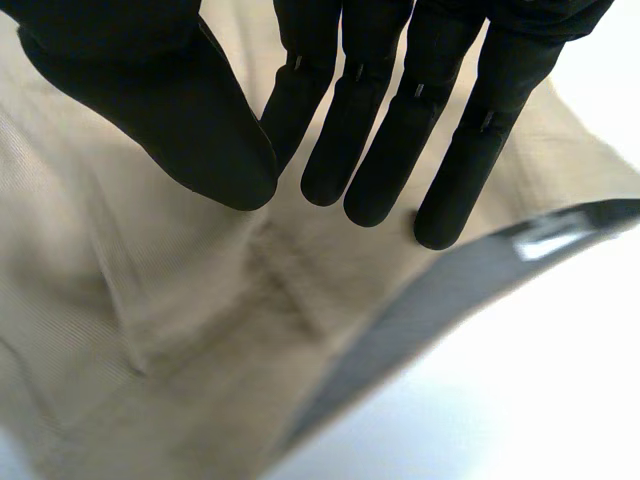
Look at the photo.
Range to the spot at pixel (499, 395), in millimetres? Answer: 192 millimetres
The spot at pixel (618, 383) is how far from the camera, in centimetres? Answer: 21.5 centimetres
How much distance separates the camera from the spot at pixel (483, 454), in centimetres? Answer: 18.0 centimetres
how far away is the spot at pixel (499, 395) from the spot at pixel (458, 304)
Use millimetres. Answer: 47 millimetres
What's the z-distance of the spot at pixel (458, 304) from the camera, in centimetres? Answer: 20.3 centimetres
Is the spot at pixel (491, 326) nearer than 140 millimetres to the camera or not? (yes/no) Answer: no
